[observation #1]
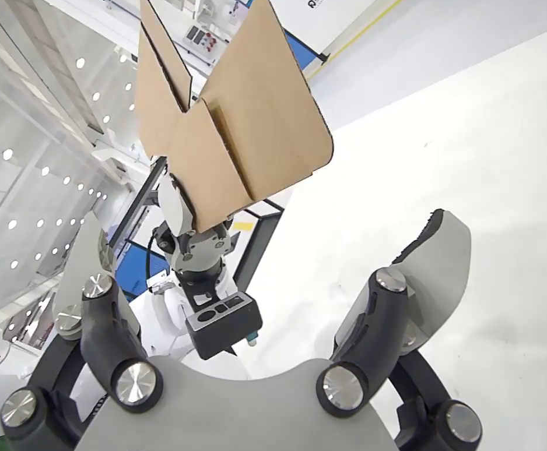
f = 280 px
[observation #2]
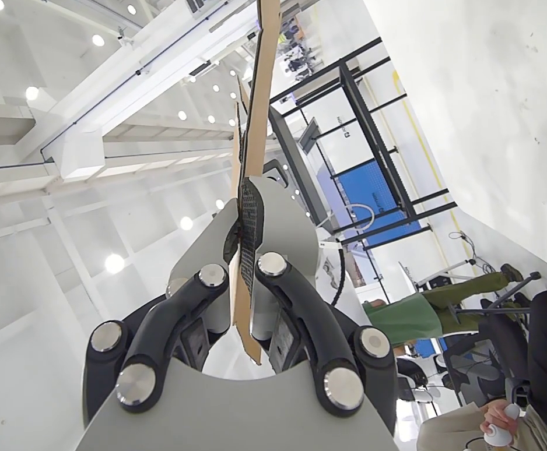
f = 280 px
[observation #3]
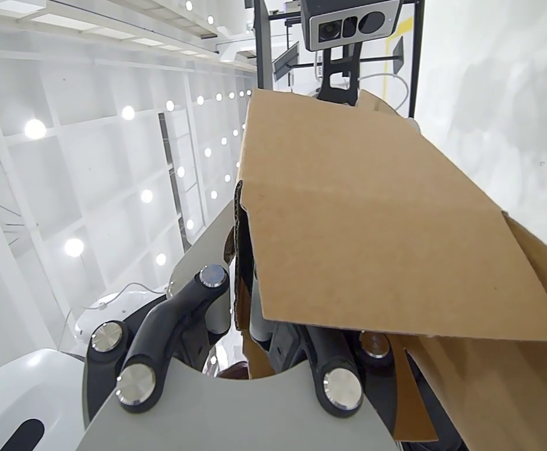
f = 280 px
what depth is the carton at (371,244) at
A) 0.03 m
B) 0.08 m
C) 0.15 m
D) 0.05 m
B)
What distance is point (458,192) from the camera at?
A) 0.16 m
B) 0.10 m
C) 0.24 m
B)
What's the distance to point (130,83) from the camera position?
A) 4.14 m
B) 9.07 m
A)
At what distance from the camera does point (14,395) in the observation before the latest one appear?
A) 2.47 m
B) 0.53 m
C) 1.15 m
A)
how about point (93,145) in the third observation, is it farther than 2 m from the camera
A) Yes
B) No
A)
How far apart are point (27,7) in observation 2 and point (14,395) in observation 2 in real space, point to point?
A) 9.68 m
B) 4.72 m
B)
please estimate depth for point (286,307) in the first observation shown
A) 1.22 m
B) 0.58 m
B)
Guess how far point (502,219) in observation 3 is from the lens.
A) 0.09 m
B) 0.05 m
A)
